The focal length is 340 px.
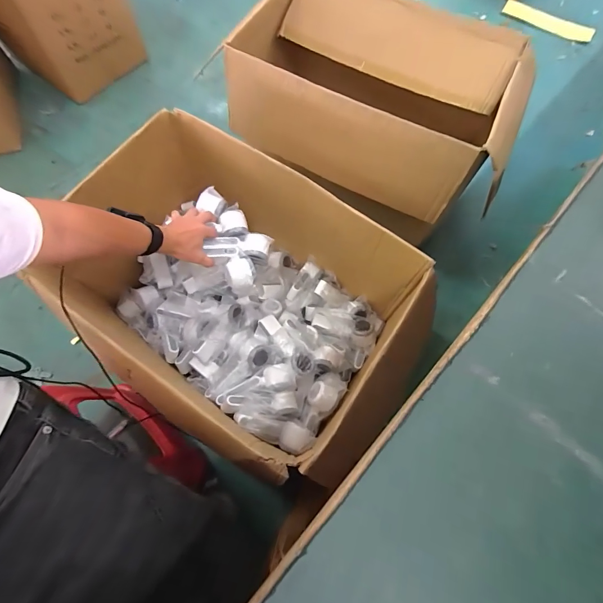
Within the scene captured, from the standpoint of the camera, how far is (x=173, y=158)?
94.2 cm

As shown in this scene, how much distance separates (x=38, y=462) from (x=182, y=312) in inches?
19.25

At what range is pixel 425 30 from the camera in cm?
94.8

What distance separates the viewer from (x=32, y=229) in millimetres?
340

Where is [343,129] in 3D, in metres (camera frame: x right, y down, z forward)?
(0.102, -0.416, 0.813)

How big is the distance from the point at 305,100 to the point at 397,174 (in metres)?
0.283

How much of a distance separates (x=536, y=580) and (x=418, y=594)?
7.7cm

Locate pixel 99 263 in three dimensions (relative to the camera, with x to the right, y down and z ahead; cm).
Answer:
(-55.4, -10.4, 92.6)

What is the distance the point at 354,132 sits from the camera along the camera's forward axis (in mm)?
806

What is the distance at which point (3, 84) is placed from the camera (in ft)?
4.089

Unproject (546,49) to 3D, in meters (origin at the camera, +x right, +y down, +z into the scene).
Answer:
(1.116, -1.147, 1.536)

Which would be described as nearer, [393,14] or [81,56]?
[393,14]

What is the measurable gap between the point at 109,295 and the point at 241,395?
1.710 feet

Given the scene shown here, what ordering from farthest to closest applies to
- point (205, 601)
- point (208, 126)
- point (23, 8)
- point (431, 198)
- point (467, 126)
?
point (23, 8) > point (467, 126) > point (431, 198) > point (208, 126) > point (205, 601)

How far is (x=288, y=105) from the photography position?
83.6 cm

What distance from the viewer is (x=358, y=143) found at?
817 mm

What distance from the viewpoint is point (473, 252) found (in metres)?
1.150

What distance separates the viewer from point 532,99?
145.5cm

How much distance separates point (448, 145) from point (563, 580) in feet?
2.460

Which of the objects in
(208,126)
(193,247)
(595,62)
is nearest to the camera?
(193,247)

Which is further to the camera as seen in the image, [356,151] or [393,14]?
[393,14]

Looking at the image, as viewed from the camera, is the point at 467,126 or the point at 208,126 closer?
the point at 208,126

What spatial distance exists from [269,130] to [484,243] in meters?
0.800
